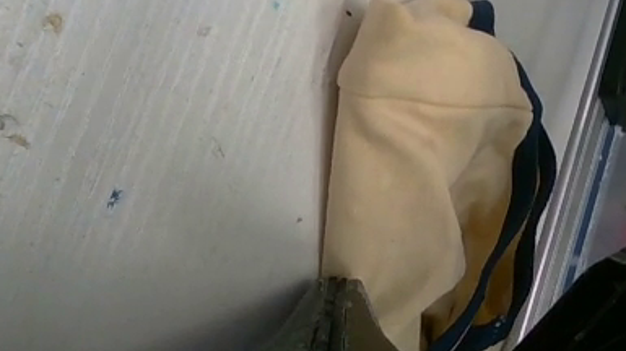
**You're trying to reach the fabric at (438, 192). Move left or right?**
right

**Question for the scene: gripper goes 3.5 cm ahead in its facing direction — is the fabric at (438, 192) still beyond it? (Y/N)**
N

